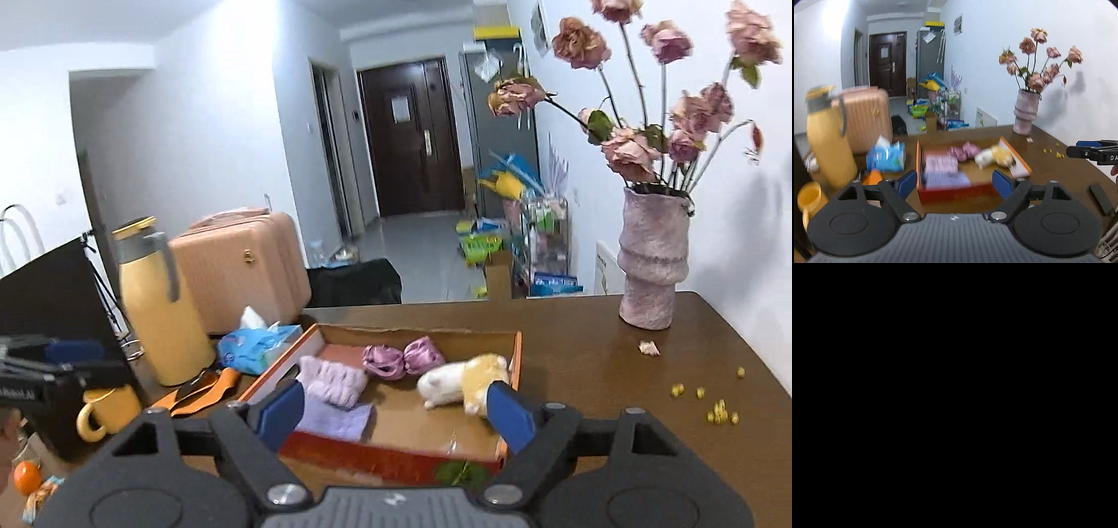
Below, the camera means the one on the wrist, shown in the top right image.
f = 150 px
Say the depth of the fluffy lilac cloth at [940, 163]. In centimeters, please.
46.0

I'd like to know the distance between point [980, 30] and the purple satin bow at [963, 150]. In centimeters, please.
154.9

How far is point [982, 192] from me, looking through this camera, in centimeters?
38.8

